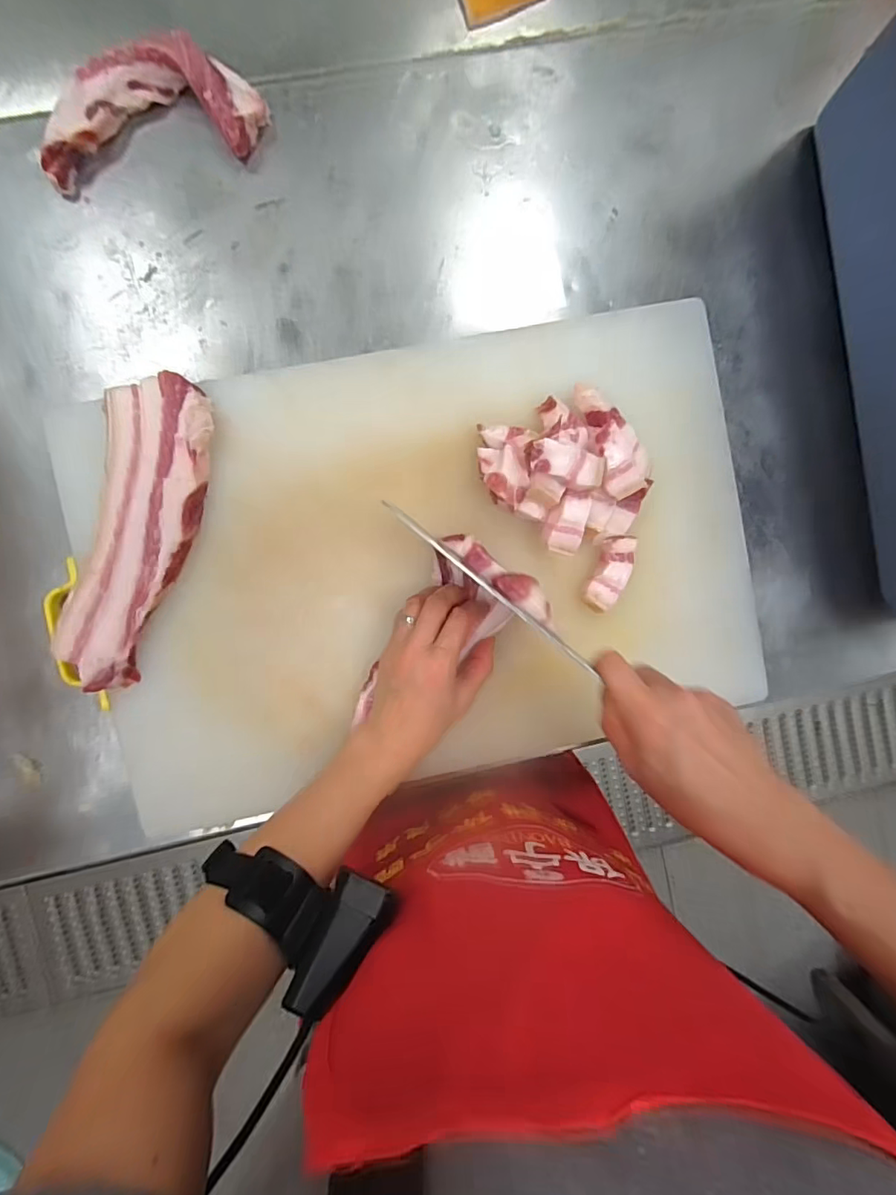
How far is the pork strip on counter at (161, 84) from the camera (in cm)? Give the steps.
Opposite edges: (40, 153), (266, 104)
True size: about 18.0 cm
Size in pixels = sqrt((266 - 40)^2 + (153 - 104)^2) = 231 px
Focal length: about 510 px
Distance = focal length * true size / size in pixels = 510 * 18.0 / 231 = 39.7 cm
